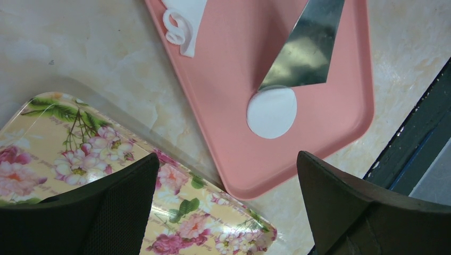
Which side would I find the metal scraper near (x=306, y=53) on relative to my fingers, left or right? Answer in a sentence. Answer: For alignment with the metal scraper near (x=306, y=53), the direction of travel is right.
What is the remaining forward travel for the fingers to reach the metal scraper near (x=306, y=53) (millimetres)? Answer in a sentence. Answer: Looking down the gripper's axis, the fingertips are behind the metal scraper near (x=306, y=53) by 120 millimetres.
